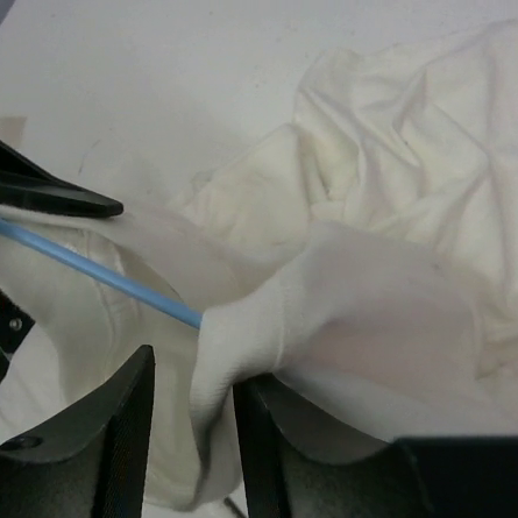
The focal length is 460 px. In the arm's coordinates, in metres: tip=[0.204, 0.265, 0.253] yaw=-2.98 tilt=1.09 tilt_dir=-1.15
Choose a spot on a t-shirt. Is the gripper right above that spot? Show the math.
T-shirt: at (398, 175)
Going straight down, the gripper lands at: (332, 351)
Error right in the picture ≈ 0.059 m
Error up in the picture ≈ 0.126 m
Picture right, in the arm's axes = (cos(yaw), sin(yaw)) = (cos(-2.98), sin(-2.98)) = (-0.987, -0.161)
Picture up, in the arm's axes = (-sin(yaw), cos(yaw)) = (0.161, -0.987)
Move = error right × picture right + error up × picture up = 0.059 × (-0.987, -0.161) + 0.126 × (0.161, -0.987) = (-0.038, -0.134) m
Goal = tip + move = (0.204, 0.265) + (-0.038, -0.134) = (0.166, 0.131) m
Length of the move = √((-0.038)² + (-0.134)²) = 0.139 m
Lined up (within 0.02 m)? 0.139 ≥ 0.02, so no
